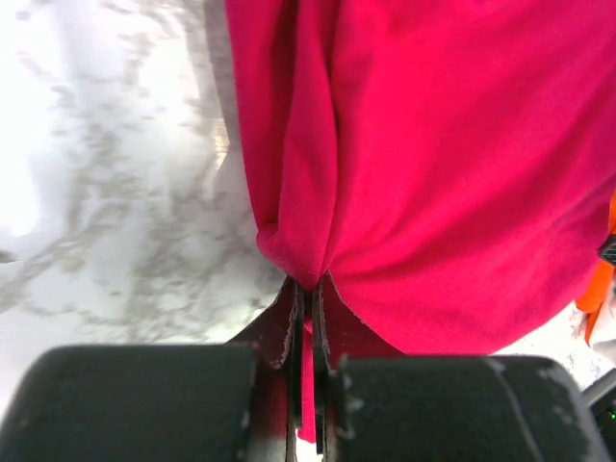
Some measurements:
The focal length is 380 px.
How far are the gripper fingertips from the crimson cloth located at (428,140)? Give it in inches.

approx 3.0 in

